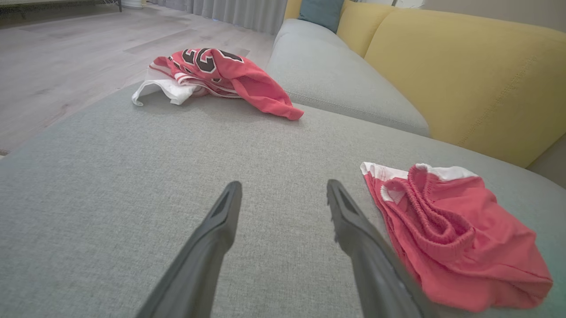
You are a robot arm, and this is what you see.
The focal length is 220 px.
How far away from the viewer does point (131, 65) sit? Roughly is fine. Approximately 1.26 m.
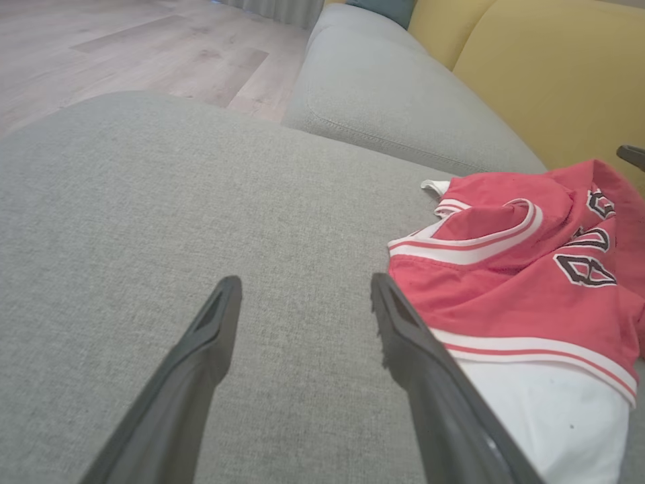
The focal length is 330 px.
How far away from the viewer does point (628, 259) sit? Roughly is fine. Approximately 0.28 m.
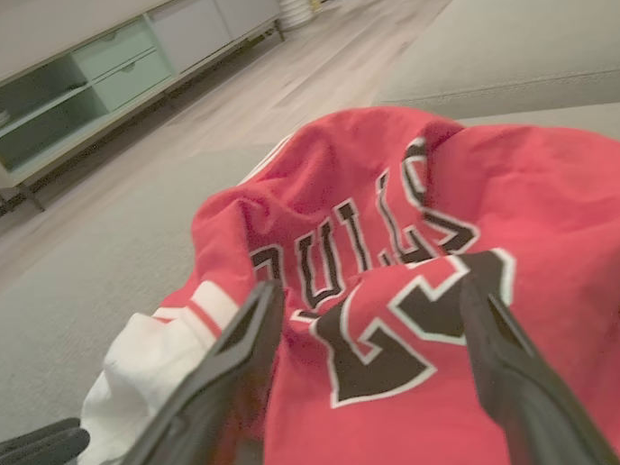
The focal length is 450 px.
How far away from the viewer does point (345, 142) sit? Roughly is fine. Approximately 0.25 m.
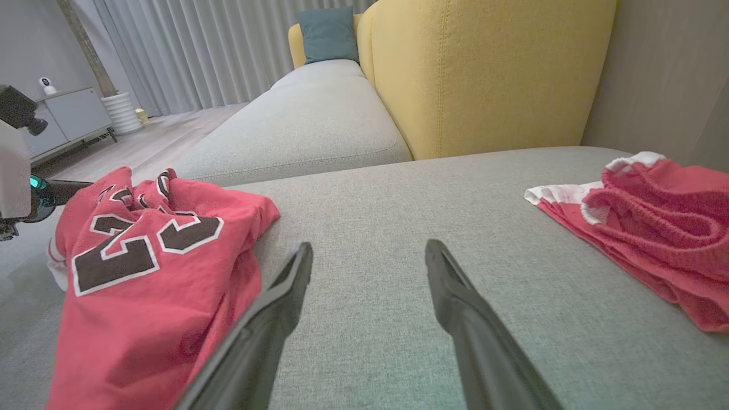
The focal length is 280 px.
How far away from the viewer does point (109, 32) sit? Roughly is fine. Approximately 2.85 m.
